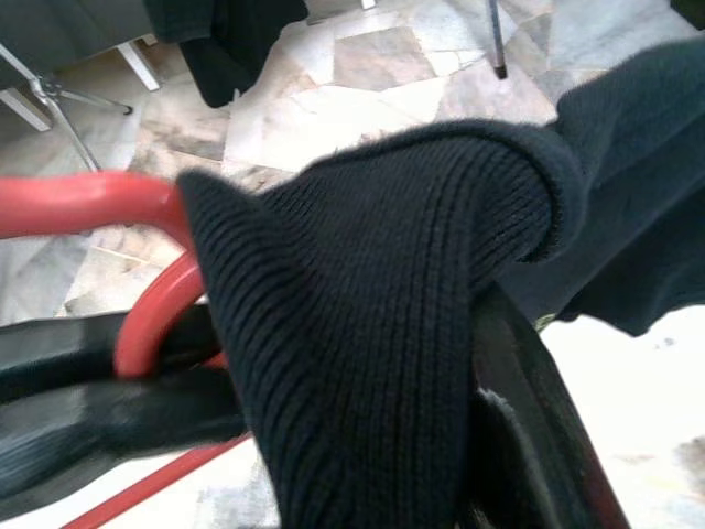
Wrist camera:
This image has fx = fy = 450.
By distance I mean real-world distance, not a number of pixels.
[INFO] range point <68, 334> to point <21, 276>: 1318 millimeters
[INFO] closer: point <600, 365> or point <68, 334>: point <68, 334>
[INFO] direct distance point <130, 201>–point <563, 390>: 67 millimeters
